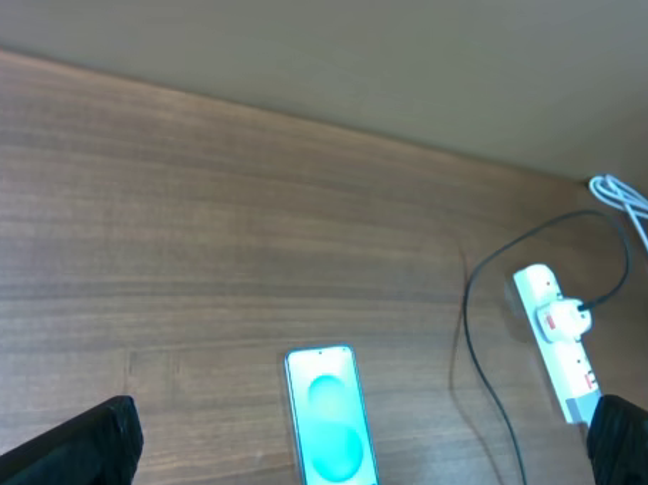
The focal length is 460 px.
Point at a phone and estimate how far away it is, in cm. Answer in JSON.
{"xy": [336, 462], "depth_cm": 41.0}
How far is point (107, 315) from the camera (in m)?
0.377
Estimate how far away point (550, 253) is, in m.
0.699
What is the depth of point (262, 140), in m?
0.526
